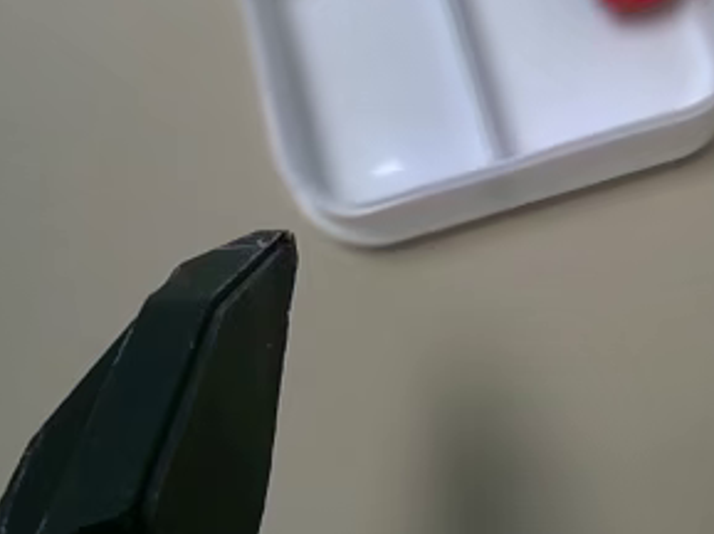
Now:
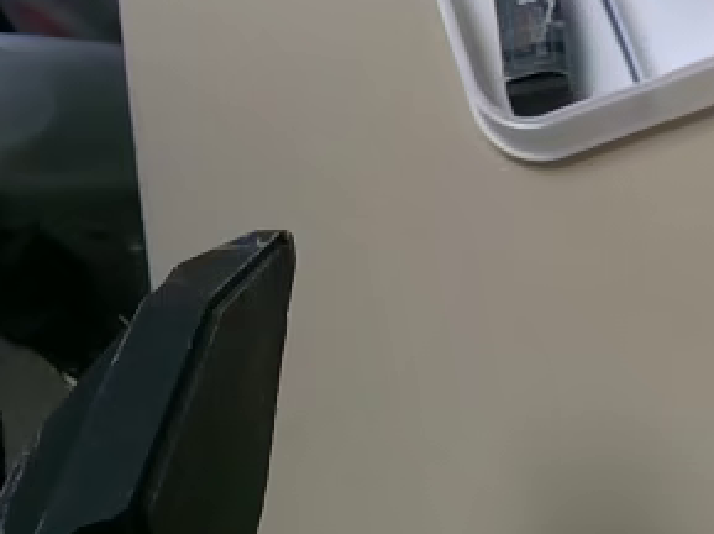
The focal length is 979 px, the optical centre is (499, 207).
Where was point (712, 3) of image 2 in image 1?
[592, 48]
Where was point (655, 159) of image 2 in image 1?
[513, 252]
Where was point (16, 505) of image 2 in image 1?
on the gripper
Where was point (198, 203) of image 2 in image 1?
out of view
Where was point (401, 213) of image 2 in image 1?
hidden
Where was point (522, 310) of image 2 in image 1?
[337, 445]
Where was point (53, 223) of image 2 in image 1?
out of view
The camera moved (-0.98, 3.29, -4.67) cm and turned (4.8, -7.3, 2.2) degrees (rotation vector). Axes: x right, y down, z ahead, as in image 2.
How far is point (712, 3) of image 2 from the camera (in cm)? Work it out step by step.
In image 1: (592, 48)
Lens distortion: small
With the camera's turn undone = (592, 48) rotated by (-4.8, 7.3, -2.2) degrees = (714, 123)
Shift in y = 123 − 3 = 120 px
Pixels from centre = 123 − 207 = -84 px
Depth = (focal length × move down − pixels from centre × move ahead) / shift = (979 × 3.29 − (-84) × (-4.67)) / 120 = (3220.91 − 392.28) / 120 = 2828.63 / 120 = 23.6 cm
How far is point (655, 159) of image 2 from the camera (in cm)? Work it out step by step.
In image 1: (513, 252)
Lens distortion: small
With the camera's turn undone = (513, 252) rotated by (-4.8, 7.3, -2.2) degrees = (643, 333)
Shift in y = 333 − 159 = 174 px
Pixels from centre = 333 − 207 = 126 px
Depth = (focal length × move down − pixels from centre × move ahead) / shift = (979 × 3.29 − 126 × (-4.67)) / 174 = (3220.91 − (-588.42)) / 174 = 3809.33 / 174 = 21.9 cm
